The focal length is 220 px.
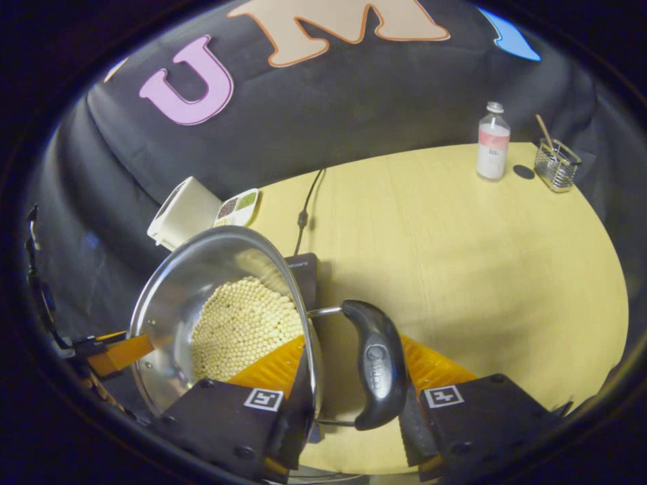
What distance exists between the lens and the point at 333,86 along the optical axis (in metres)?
0.328

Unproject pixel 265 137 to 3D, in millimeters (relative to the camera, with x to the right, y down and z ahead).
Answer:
(-148, -288, 452)

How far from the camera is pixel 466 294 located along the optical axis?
24.8 cm

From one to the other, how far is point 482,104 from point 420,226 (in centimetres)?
38.8

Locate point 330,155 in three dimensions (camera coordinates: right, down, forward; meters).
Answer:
(0.013, -0.249, 0.505)

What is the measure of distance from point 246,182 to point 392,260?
19.11 inches

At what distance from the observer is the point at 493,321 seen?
208 mm

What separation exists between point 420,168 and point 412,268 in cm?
27.7

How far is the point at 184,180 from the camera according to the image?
552 millimetres

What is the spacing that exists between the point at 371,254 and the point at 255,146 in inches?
16.15

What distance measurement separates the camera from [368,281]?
325 millimetres

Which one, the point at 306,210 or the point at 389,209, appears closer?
the point at 389,209

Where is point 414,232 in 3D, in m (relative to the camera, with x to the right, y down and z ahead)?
(0.153, -0.020, 0.341)

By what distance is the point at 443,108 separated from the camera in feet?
1.107

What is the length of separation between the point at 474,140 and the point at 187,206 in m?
0.766

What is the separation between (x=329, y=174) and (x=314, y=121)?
161 mm

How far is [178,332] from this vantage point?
0.692 feet

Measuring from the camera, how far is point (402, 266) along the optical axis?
316 mm

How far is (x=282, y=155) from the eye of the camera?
50.4 cm

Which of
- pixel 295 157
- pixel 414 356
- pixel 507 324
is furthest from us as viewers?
pixel 295 157

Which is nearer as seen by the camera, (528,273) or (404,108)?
(528,273)

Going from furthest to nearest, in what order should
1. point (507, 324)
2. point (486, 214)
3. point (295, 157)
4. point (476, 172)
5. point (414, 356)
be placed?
point (295, 157)
point (476, 172)
point (486, 214)
point (507, 324)
point (414, 356)

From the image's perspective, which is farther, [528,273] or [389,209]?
[389,209]
